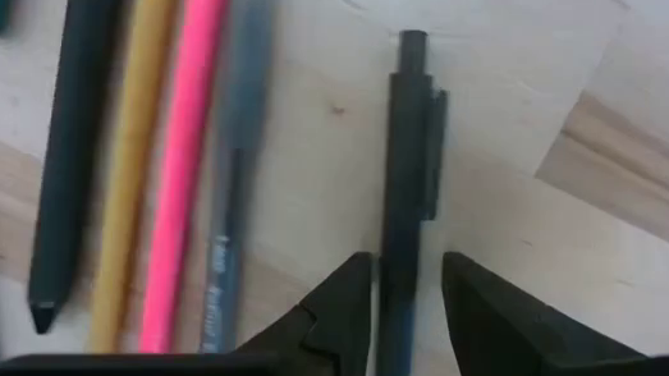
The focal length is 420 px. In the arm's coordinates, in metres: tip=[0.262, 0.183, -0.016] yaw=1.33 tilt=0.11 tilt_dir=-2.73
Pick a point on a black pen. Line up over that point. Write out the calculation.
Black pen: pixel (76, 131)
Going straight down, the gripper lands at: (410, 269)
Offset right in the image ≈ -0.082 m
Offset up in the image ≈ 0.036 m
Image right, in the arm's axes = (cos(yaw), sin(yaw)) = (cos(1.33), sin(1.33)) = (0.238, 0.971)
Image up, in the arm's axes = (-sin(yaw), cos(yaw)) = (-0.971, 0.238)
Move = offset right × image right + offset up × image up = -0.082 × (0.238, 0.971) + 0.036 × (-0.971, 0.238) = (-0.054, -0.071) m
Goal = tip + move = (0.262, 0.183) + (-0.054, -0.071) = (0.208, 0.112) m
Distance to move = √((-0.054)² + (-0.071)²) = 0.089 m
Lined up to begin with (within 0.02 m)? 0.089 ≥ 0.02, so no
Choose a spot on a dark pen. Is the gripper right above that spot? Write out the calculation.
Dark pen: pixel (407, 183)
Going straight down, the gripper lands at: (410, 269)
Offset right in the image ≈ -0.002 m
Offset up in the image ≈ 0.024 m
Image right, in the arm's axes = (cos(yaw), sin(yaw)) = (cos(1.33), sin(1.33)) = (0.238, 0.971)
Image up, in the arm's axes = (-sin(yaw), cos(yaw)) = (-0.971, 0.238)
Move = offset right × image right + offset up × image up = -0.002 × (0.238, 0.971) + 0.024 × (-0.971, 0.238) = (-0.024, 0.004) m
Goal = tip + move = (0.262, 0.183) + (-0.024, 0.004) = (0.238, 0.187) m
Distance to move = √((-0.024)² + 0.004²) = 0.024 m
Lined up (within 0.02 m)? 0.024 ≥ 0.02, so no
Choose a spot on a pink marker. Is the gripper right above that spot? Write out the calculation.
Pink marker: pixel (187, 143)
Going straight down, the gripper lands at: (410, 269)
Offset right in the image ≈ -0.055 m
Offset up in the image ≈ 0.033 m
Image right, in the arm's axes = (cos(yaw), sin(yaw)) = (cos(1.33), sin(1.33)) = (0.238, 0.971)
Image up, in the arm's axes = (-sin(yaw), cos(yaw)) = (-0.971, 0.238)
Move = offset right × image right + offset up × image up = -0.055 × (0.238, 0.971) + 0.033 × (-0.971, 0.238) = (-0.045, -0.046) m
Goal = tip + move = (0.262, 0.183) + (-0.045, -0.046) = (0.217, 0.137) m
Distance to move = √((-0.045)² + (-0.046)²) = 0.064 m
Lined up (within 0.02 m)? 0.064 ≥ 0.02, so no
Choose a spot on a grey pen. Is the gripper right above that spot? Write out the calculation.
Grey pen: pixel (234, 168)
Going straight down, the gripper lands at: (410, 269)
Offset right in the image ≈ -0.045 m
Offset up in the image ≈ 0.027 m
Image right, in the arm's axes = (cos(yaw), sin(yaw)) = (cos(1.33), sin(1.33)) = (0.238, 0.971)
Image up, in the arm's axes = (-sin(yaw), cos(yaw)) = (-0.971, 0.238)
Move = offset right × image right + offset up × image up = -0.045 × (0.238, 0.971) + 0.027 × (-0.971, 0.238) = (-0.037, -0.037) m
Goal = tip + move = (0.262, 0.183) + (-0.037, -0.037) = (0.225, 0.146) m
Distance to move = √((-0.037)² + (-0.037)²) = 0.052 m
Lined up (within 0.02 m)? 0.052 ≥ 0.02, so no
